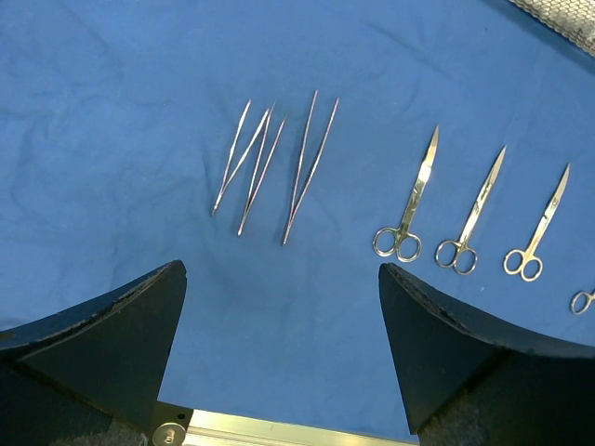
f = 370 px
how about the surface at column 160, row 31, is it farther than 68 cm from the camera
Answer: No.
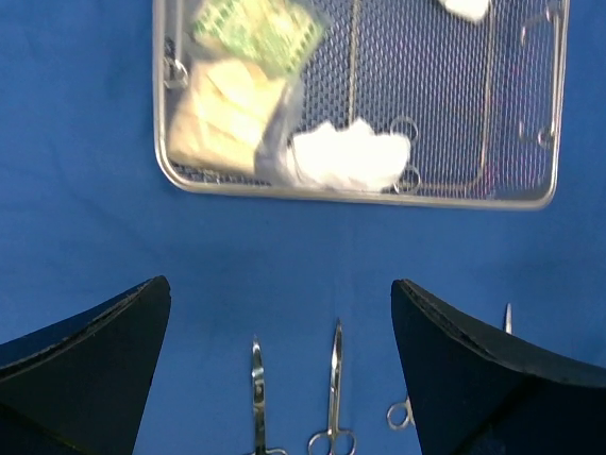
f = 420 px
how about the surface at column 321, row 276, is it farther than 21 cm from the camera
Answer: Yes.
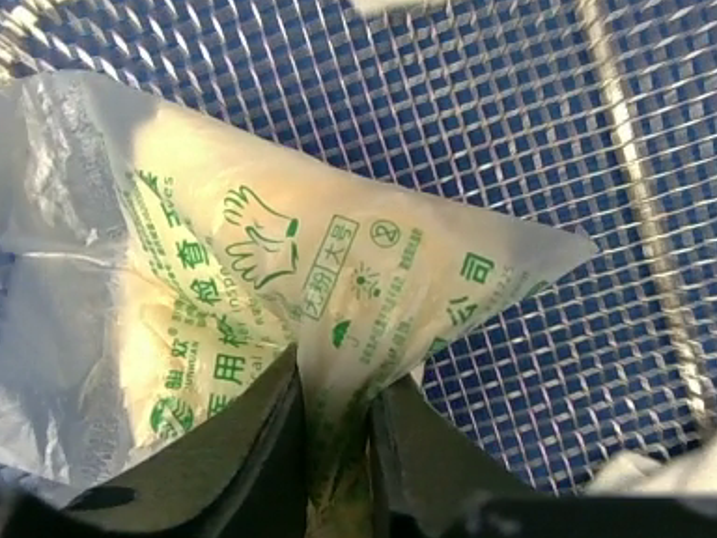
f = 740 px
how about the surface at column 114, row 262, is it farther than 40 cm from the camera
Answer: No.
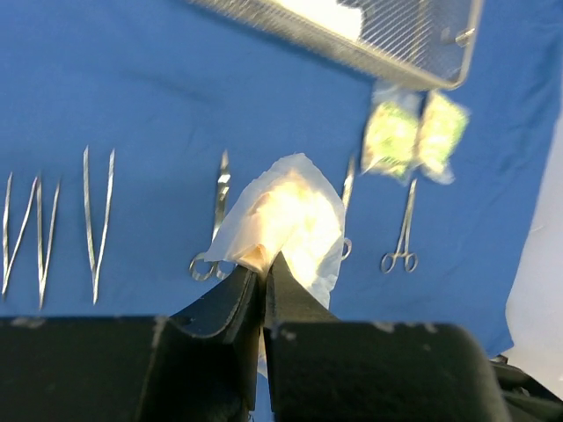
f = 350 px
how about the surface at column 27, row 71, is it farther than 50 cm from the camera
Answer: No.
